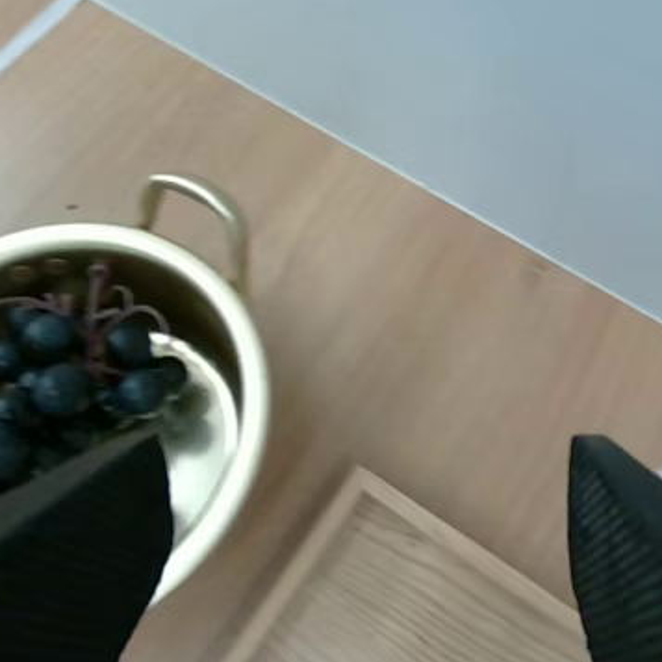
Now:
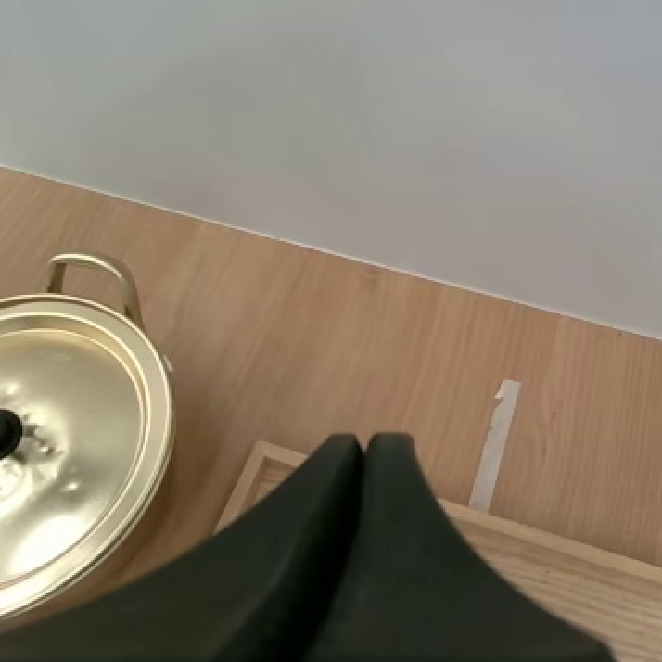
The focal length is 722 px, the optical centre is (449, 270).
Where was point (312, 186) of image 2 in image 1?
[497, 148]
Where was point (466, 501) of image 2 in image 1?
hidden
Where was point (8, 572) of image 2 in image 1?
hidden
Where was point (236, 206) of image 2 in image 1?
[388, 139]
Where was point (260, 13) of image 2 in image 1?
out of view
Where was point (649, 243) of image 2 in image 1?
out of view
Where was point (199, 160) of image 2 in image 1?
[358, 75]
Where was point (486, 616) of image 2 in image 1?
on the gripper
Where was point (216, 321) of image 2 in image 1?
[333, 280]
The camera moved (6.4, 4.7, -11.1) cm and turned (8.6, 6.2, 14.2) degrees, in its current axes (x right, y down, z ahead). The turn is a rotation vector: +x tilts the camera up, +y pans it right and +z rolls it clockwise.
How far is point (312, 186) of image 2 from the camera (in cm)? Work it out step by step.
In image 1: (497, 148)
Lens distortion: small
Corrected for the turn = (497, 148) rotated by (-8.6, -6.2, -14.2) degrees = (402, 258)
Disparity in x = 402 - 312 = 90 px
Pixels from centre = 402 - 449 = -47 px
Depth = (focal length · move right - pixels from centre · move ahead) / disparity = (722 · 6.4 - (-47) · (-11.1)) / 90 = (4620.8 - 521.7) / 90 = 4099.1 / 90 = 45.5 cm
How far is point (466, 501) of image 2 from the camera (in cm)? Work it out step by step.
In image 1: hidden, so can't triangulate
Estimated depth ≈ 41.6 cm
